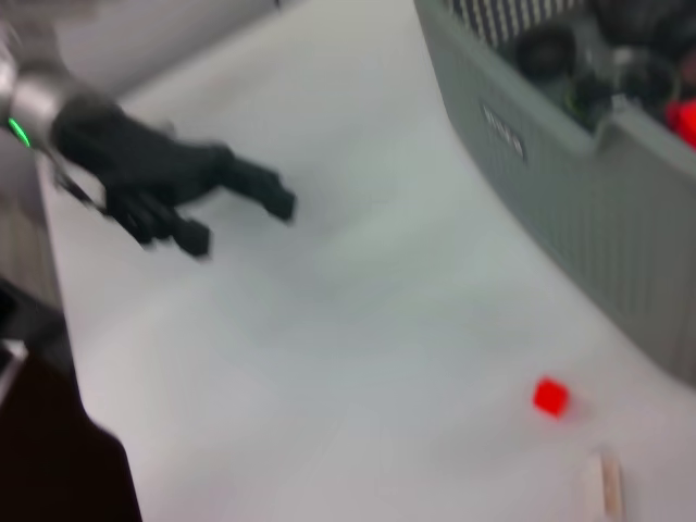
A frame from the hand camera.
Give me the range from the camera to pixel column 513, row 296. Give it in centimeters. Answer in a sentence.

The z-distance from the camera to pixel column 513, row 296 is 44.8 cm.

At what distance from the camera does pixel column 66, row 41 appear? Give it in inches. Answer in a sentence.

Pixel column 66, row 41 lies at roughly 28.7 in from the camera.

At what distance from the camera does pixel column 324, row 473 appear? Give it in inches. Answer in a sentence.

From where the picture was taken, pixel column 324, row 473 is about 16.3 in away.

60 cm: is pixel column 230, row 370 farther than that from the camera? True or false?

false

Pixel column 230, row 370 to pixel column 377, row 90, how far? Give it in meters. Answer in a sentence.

Measured point to point, pixel column 230, row 370 and pixel column 377, row 90 are 0.309 m apart.

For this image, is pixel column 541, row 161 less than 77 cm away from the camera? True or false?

true

